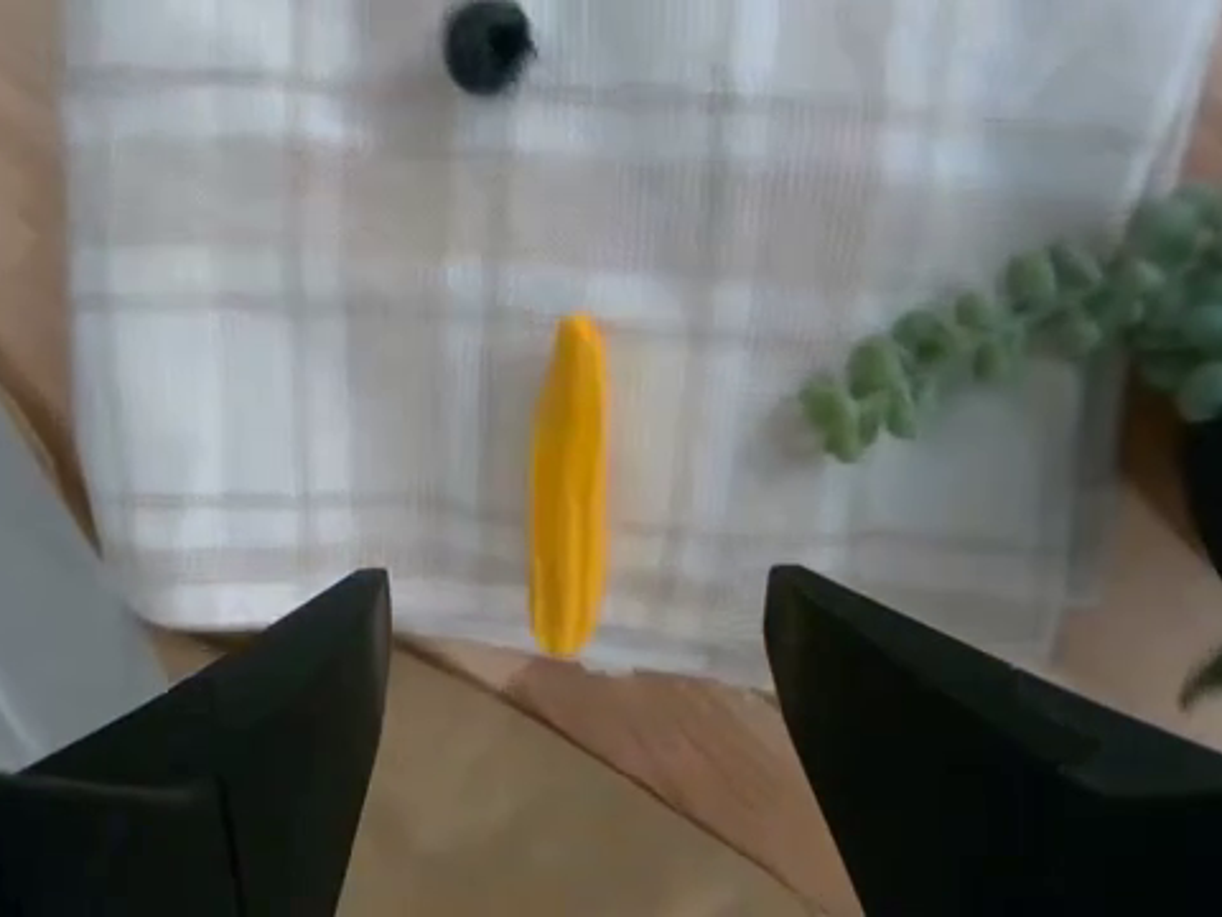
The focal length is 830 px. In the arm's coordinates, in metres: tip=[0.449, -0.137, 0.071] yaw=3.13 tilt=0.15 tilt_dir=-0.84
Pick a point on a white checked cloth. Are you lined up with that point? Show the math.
White checked cloth: at (828, 230)
Going straight down, the gripper lands at: (592, 504)
Gap right in the picture ~ 0.041 m
Gap up in the picture ~ 0.048 m
Picture right, in the arm's axes = (cos(yaw), sin(yaw)) = (cos(3.13), sin(3.13)) = (-1.000, 0.012)
Picture up, in the arm's axes = (-sin(yaw), cos(yaw)) = (-0.012, -1.000)
Move = gap right * picture right + gap up * picture up = 0.041 * (-1.000, 0.012) + 0.048 * (-0.012, -1.000) = (-0.042, -0.048) m
New position = tip + move = (0.449, -0.137) + (-0.042, -0.048) = (0.407, -0.185) m
Length of the move = sqrt((-0.042)**2 + (-0.048)**2) = 0.064 m
Lined up (within 0.02 m)? 0.064 >= 0.02, so no
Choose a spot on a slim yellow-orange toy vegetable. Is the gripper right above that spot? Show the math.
Slim yellow-orange toy vegetable: at (566, 485)
Going straight down, the gripper lands at: (592, 504)
Gap right in the picture ~ -0.005 m
Gap up in the picture ~ 0.003 m
Picture right, in the arm's axes = (cos(yaw), sin(yaw)) = (cos(3.13), sin(3.13)) = (-1.000, 0.012)
Picture up, in the arm's axes = (-sin(yaw), cos(yaw)) = (-0.012, -1.000)
Move = gap right * picture right + gap up * picture up = -0.005 * (-1.000, 0.012) + 0.003 * (-0.012, -1.000) = (0.005, -0.003) m
New position = tip + move = (0.449, -0.137) + (0.005, -0.003) = (0.454, -0.140) m
Length of the move = sqrt(0.005**2 + (-0.003)**2) = 0.006 m
Lined up (within 0.02 m)? 0.006 < 0.02, so yes
